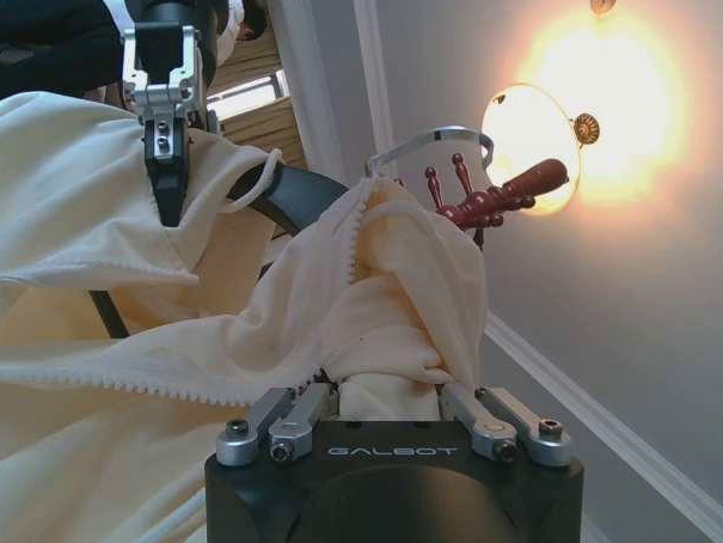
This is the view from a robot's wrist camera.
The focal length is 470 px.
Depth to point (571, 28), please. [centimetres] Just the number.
199
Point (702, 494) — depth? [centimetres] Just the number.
240
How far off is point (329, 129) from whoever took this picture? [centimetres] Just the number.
484
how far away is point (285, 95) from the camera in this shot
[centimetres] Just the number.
516
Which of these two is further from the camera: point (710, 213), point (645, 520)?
point (645, 520)
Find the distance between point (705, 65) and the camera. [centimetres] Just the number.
159
